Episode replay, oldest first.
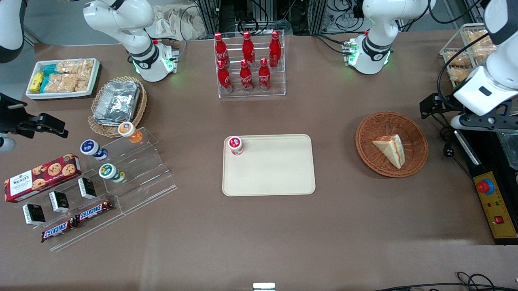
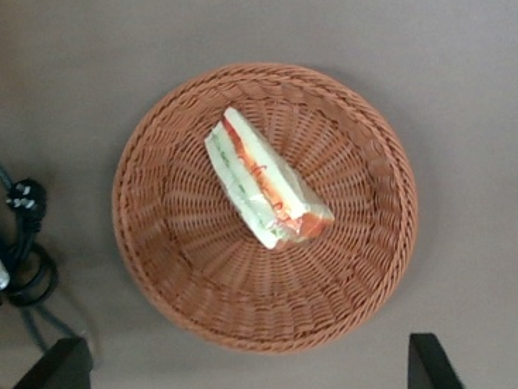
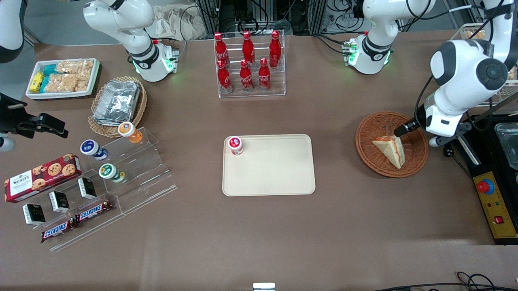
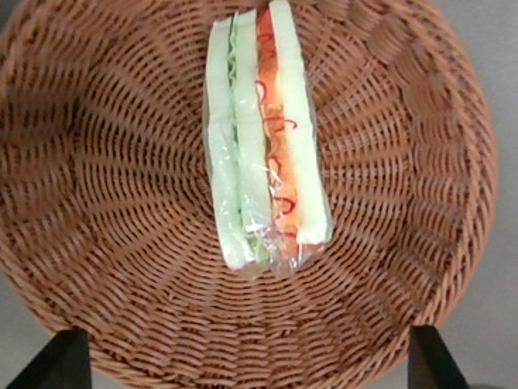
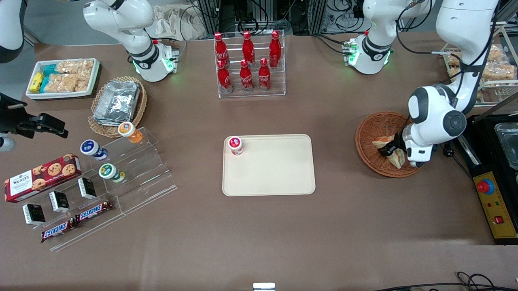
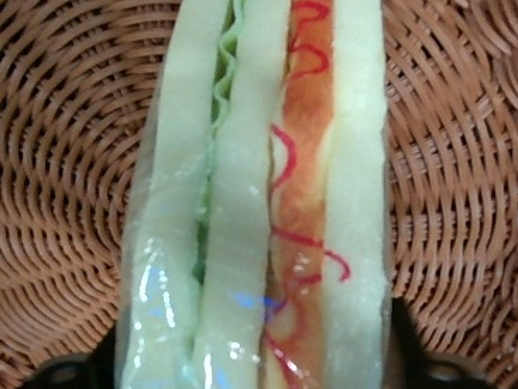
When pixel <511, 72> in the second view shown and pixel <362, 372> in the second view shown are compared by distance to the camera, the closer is pixel <511, 72> in the second view shown.
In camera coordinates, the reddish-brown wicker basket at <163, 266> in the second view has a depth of 57.8cm.
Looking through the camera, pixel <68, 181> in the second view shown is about 59.8cm away.
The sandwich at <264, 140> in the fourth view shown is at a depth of 25.3cm.
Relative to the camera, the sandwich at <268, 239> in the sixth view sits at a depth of 10.5cm.
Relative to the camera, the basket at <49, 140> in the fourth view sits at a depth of 34.5cm.
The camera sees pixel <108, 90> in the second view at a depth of 56.5cm.
